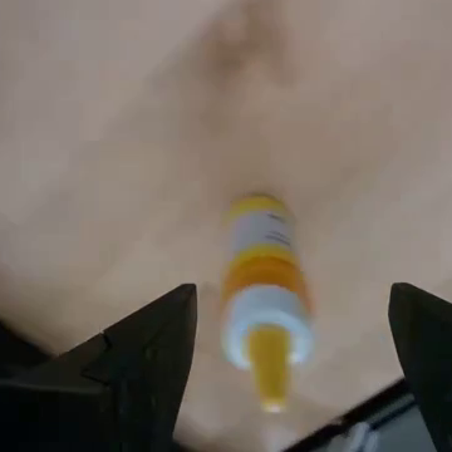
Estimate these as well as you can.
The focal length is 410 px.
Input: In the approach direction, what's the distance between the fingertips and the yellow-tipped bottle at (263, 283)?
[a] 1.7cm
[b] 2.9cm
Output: b
